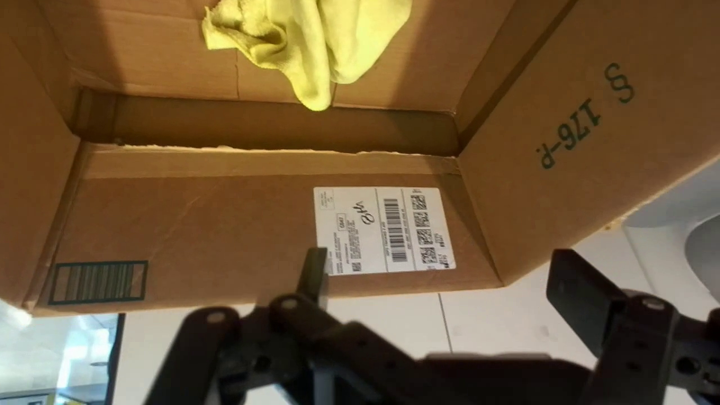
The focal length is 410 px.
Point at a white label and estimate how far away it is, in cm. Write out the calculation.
Location: (381, 224)
Opposite edges: (317, 231), (446, 226)
Size in the image = sqrt((446 - 317)^2 + (231 - 226)^2) = 129 px
True size ≈ 13.4 cm
Depth = focal length * true size / size in the image = 410 * 13.4 / 129 = 42.6 cm
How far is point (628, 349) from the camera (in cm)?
8.9
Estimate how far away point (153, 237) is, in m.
0.370
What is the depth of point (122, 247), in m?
0.361
